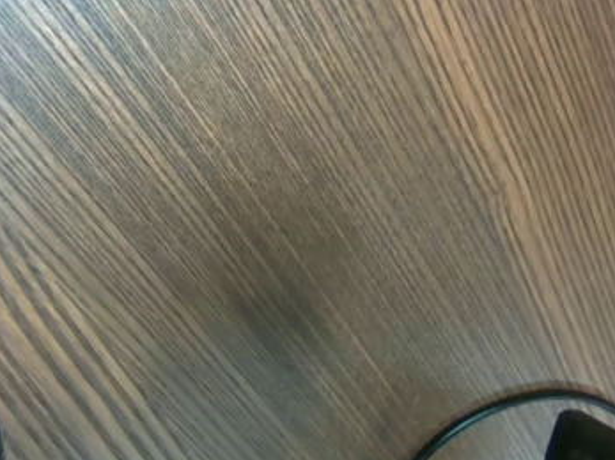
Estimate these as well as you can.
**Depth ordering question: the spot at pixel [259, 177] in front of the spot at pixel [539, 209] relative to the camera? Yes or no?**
yes

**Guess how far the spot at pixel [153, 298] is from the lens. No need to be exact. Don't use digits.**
seven inches

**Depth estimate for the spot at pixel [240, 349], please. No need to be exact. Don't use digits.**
seven inches

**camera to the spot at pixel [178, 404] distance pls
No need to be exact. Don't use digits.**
seven inches

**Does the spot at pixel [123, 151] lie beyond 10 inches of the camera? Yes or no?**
no

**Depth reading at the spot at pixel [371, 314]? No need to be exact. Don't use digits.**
seven inches

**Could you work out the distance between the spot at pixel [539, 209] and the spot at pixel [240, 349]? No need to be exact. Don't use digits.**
four inches

